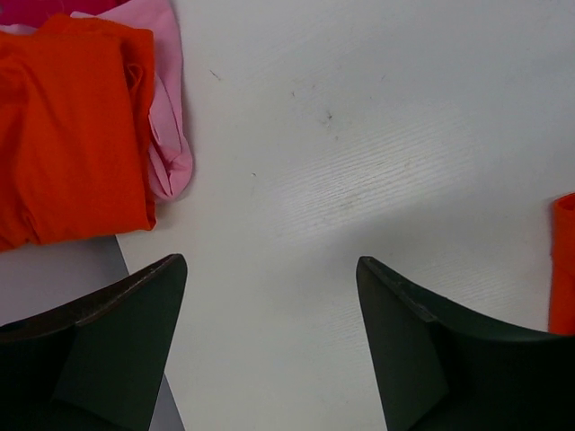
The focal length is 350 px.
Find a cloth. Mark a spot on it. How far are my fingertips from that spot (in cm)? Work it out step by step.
Where the fingertips would meet: at (271, 261), depth ≈ 14.9 cm
Cloth: at (76, 78), depth ≈ 31.3 cm
Ahead = object depth - fingertip depth = 31.3 - 14.9 = 16.4 cm
Right of the fingertips ≈ -18.2 cm
Down from the fingertips ≈ -14.6 cm
Total distance = √(ahead² + right² + down²) = √(16.4² + (-18.2)² + (-14.6)²) = 28.5 cm
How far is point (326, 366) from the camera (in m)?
0.358
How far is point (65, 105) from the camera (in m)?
0.315
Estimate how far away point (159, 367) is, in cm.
11.8
